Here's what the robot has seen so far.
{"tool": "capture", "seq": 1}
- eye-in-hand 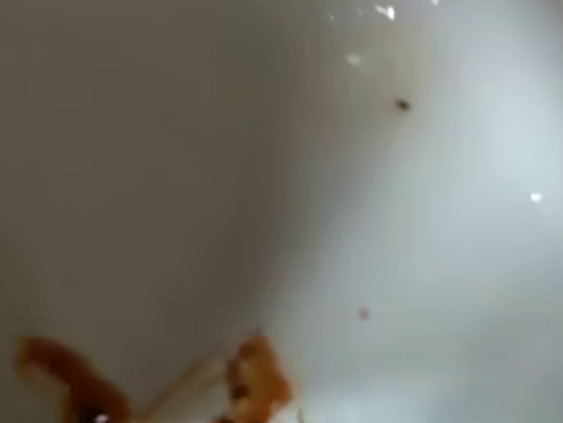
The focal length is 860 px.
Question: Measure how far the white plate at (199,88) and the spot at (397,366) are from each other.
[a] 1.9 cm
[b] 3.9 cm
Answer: b

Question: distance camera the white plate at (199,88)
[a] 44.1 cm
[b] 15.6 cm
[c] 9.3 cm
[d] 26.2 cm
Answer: c

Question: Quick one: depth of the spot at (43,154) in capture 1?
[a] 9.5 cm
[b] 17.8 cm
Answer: a

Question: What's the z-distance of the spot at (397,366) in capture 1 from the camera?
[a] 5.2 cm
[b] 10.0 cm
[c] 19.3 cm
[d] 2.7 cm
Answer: b

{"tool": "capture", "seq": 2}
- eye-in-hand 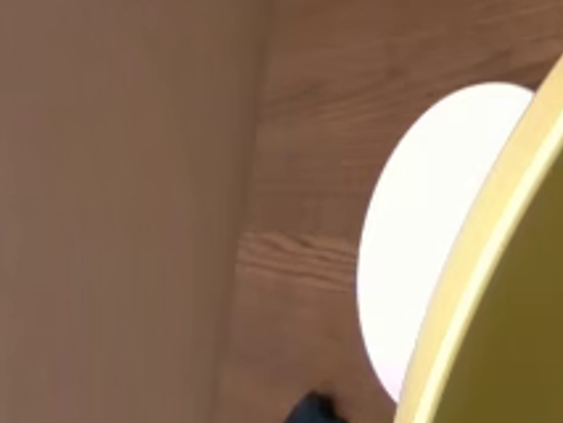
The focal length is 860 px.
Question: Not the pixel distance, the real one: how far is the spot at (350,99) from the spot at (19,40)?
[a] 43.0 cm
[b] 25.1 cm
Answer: b

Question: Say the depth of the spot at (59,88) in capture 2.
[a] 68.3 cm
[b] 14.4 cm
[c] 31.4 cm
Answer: a

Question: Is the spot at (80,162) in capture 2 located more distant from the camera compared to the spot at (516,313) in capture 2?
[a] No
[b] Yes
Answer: b

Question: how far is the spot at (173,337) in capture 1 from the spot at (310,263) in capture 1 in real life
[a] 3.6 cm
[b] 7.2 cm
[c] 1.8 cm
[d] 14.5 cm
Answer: c

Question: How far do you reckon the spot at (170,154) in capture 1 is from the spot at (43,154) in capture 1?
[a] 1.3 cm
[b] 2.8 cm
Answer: a

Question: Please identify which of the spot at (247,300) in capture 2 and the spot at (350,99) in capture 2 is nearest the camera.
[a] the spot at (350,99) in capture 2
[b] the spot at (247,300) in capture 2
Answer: a

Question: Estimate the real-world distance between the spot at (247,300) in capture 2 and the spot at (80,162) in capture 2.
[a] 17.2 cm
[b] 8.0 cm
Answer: a

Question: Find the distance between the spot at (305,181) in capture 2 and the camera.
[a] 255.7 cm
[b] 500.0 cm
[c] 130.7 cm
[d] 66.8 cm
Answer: d

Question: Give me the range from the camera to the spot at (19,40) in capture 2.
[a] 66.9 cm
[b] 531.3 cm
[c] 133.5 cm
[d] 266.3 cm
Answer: a

